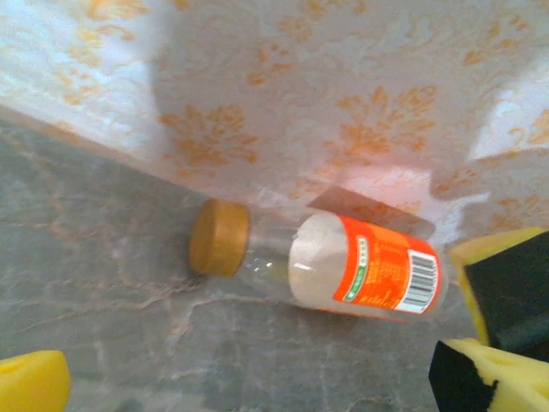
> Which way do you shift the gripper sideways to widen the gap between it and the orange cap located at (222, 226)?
right
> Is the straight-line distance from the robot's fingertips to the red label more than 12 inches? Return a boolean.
false
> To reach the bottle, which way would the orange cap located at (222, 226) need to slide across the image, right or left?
right
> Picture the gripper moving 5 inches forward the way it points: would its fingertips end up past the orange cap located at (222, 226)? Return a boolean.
true
